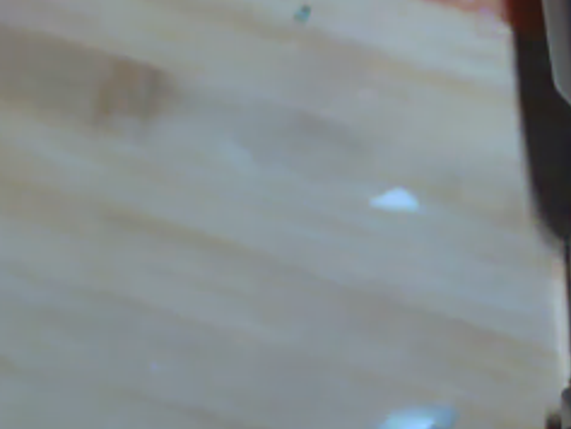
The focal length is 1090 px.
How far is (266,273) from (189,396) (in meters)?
0.034

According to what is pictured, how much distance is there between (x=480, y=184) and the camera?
0.873 feet

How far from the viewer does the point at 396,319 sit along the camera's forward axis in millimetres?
265

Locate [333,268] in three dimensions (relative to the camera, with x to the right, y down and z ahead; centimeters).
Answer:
(1.2, 1.3, 26.8)

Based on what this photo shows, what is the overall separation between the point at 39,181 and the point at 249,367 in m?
0.070

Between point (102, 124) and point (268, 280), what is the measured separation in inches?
2.26

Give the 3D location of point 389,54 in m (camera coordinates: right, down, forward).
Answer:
(0.026, -0.041, 0.274)

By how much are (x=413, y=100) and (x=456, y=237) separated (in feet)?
0.119

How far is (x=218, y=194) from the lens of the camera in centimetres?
27.4

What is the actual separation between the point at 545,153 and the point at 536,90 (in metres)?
0.016

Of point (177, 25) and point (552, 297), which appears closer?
point (552, 297)

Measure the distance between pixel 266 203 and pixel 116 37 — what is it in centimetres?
5.8

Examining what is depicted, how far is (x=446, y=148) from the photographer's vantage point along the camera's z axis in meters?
0.268

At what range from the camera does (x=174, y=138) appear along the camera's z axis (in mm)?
277

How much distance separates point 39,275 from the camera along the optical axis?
0.277 metres

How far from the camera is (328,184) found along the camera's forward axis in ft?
0.888

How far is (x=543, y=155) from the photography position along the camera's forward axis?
26.5 centimetres

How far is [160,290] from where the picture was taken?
0.895 ft

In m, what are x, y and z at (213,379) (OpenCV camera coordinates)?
(-0.017, 0.040, 0.269)
